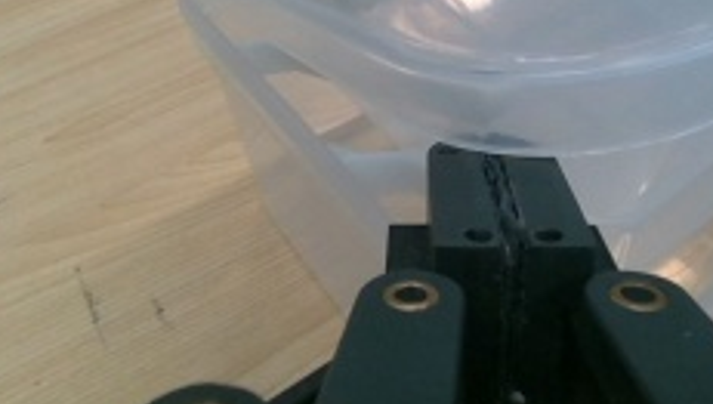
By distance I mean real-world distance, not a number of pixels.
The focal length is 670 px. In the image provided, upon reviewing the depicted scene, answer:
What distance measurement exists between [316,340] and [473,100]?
6.24 inches

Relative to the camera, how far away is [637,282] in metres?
0.074

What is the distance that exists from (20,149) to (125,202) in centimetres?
6.7

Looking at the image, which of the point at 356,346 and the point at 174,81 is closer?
the point at 356,346

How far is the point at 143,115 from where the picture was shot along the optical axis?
1.082 ft

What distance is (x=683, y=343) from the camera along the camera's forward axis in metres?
0.063

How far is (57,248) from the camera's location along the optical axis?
0.284 meters

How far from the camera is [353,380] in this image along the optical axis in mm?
62

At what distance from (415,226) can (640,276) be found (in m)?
0.033

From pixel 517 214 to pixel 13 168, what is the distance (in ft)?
0.943

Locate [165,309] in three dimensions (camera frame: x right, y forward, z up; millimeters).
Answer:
(-70, 260, -40)

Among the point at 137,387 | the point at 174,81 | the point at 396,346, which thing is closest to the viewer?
the point at 396,346

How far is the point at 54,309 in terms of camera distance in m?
0.266

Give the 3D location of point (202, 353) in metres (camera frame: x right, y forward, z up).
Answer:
(-0.054, 0.248, -0.053)

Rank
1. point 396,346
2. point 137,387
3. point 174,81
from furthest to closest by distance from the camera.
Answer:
point 174,81, point 137,387, point 396,346

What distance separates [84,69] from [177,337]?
175 millimetres

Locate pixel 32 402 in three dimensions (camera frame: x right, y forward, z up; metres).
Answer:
(-0.109, 0.243, -0.067)

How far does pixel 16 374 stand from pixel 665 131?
0.231 m

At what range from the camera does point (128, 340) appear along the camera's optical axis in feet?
0.834

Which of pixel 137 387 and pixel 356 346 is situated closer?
pixel 356 346

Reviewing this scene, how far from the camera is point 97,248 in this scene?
0.282m

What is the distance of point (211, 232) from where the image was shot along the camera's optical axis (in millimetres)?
281

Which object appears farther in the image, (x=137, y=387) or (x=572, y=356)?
(x=137, y=387)
